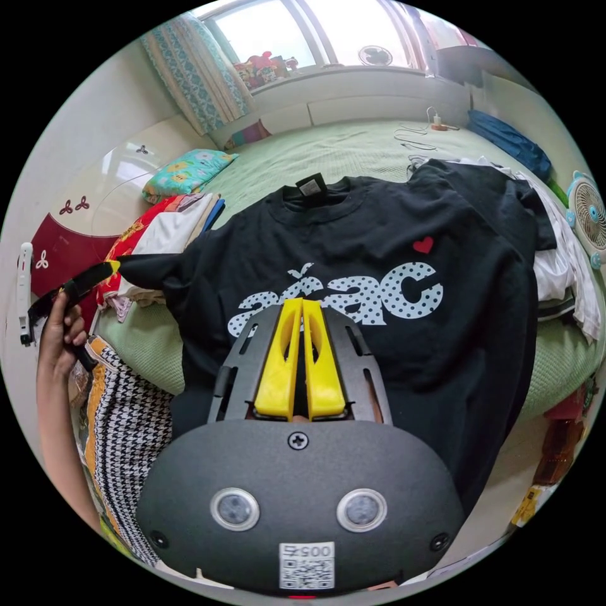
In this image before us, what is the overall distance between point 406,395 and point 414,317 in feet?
0.27

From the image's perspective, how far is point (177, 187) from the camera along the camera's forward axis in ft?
1.85

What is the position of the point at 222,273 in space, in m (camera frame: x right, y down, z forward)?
(-0.148, -0.060, 0.295)

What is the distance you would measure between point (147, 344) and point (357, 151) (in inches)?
31.15

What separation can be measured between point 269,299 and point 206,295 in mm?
120

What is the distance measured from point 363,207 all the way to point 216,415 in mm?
335

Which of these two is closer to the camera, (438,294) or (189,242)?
(438,294)

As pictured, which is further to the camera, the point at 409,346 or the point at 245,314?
the point at 245,314

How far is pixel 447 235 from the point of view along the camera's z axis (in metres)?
0.16

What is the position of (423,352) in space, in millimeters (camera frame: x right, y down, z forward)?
(121, 47, 153)

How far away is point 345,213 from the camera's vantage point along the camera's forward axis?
27.7 cm

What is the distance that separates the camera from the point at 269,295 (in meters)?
0.25

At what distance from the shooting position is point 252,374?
0.07 meters

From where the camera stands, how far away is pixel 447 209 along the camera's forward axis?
6.52 inches

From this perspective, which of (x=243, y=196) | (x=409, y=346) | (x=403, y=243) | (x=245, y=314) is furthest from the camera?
(x=243, y=196)

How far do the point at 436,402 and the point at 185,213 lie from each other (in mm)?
657

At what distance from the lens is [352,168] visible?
0.35 metres

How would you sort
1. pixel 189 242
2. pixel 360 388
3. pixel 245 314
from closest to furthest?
pixel 360 388 < pixel 245 314 < pixel 189 242

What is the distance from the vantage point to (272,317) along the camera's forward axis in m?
0.10

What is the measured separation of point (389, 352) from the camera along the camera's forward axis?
168 mm

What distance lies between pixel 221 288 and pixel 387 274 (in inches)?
10.10

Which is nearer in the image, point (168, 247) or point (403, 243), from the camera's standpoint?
point (403, 243)

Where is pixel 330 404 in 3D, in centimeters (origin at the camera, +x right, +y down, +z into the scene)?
(1.0, 3.7, 6.0)
